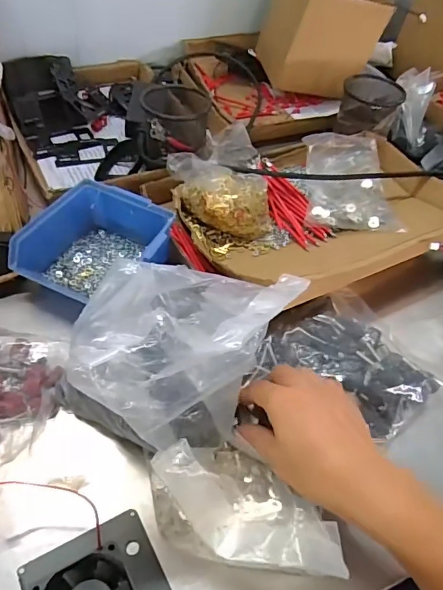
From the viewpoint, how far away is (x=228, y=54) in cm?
78.0

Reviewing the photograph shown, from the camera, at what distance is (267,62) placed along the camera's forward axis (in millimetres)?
742

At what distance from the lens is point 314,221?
544 mm

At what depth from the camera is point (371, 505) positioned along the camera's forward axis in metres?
0.30

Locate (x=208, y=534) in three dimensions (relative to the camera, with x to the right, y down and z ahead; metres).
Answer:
(-0.009, 0.169, 0.319)

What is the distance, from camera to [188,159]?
554 mm

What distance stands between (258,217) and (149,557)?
14.29 inches

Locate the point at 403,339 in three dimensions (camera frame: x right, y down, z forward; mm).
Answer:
(185, 45, 460)

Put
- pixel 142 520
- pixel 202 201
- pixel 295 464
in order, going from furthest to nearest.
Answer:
pixel 202 201, pixel 142 520, pixel 295 464

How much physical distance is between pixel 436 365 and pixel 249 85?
0.57m

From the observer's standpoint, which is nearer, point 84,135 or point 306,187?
point 306,187

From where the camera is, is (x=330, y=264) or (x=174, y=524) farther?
(x=330, y=264)

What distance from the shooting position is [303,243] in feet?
1.75

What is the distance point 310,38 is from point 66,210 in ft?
1.51

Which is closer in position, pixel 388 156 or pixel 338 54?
pixel 388 156

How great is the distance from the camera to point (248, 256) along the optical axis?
1.729 ft

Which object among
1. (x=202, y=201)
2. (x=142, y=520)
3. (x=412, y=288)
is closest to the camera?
(x=142, y=520)

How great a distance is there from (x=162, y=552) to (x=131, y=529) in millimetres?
29

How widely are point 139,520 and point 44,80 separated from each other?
24.17 inches

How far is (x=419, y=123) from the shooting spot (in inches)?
26.88

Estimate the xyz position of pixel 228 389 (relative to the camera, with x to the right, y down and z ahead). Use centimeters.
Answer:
(0.5, 7.8, 37.4)

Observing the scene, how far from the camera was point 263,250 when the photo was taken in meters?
0.53

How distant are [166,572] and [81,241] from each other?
35.4 cm
